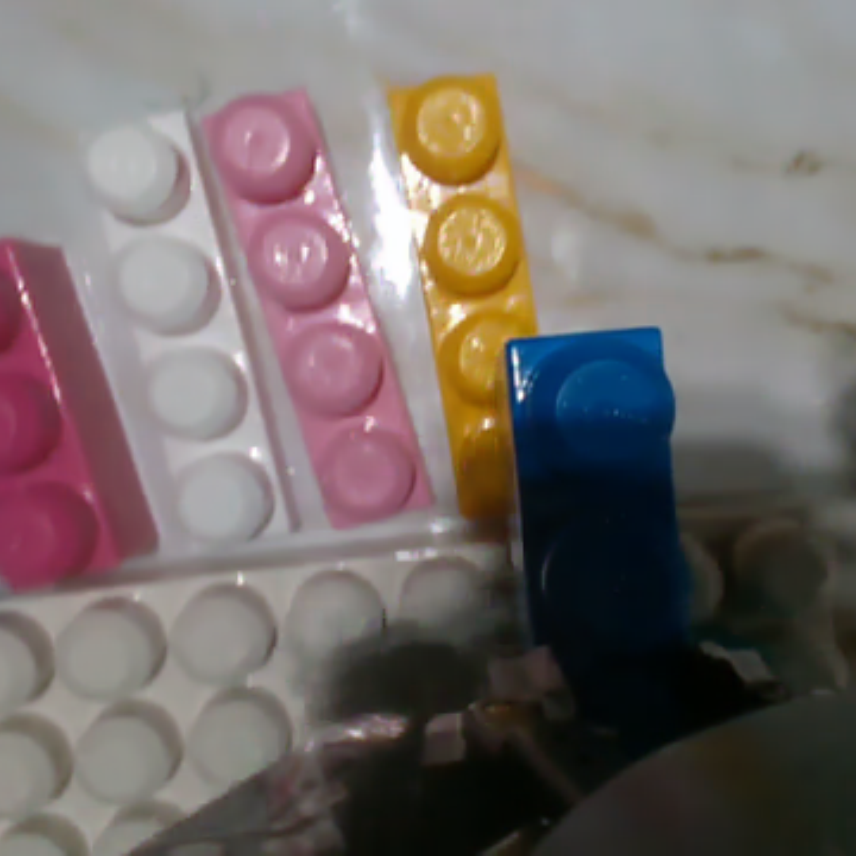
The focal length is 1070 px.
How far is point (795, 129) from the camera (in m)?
0.324
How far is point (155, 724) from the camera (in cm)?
30.3
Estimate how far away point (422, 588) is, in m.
0.303
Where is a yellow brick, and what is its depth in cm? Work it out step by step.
Pixel: (448, 115)
Edge pixels: (429, 304), (530, 286)
Size in the image = sqrt((530 - 429)^2 + (304 - 286)^2) = 103 px
True size: about 2.9 cm
Depth = focal length * true size / size in the image = 1070 * 2.9 / 103 = 30.1 cm
